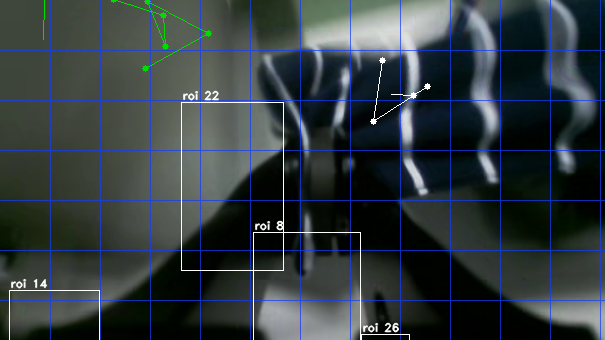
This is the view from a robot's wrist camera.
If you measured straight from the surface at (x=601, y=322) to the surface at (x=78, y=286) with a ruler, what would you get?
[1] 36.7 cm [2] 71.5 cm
2
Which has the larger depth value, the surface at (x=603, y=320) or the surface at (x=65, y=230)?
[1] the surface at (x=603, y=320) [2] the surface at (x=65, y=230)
2
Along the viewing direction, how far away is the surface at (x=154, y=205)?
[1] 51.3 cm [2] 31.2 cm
1
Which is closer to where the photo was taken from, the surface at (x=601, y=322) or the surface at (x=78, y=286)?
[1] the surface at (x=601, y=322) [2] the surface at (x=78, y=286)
1
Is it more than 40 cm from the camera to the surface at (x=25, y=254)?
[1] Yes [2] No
1
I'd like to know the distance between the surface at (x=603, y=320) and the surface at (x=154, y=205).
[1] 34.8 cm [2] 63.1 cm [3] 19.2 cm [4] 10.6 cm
2
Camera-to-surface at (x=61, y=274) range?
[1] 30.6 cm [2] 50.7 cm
2
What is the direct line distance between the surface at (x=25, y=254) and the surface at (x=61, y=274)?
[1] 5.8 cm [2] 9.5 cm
2
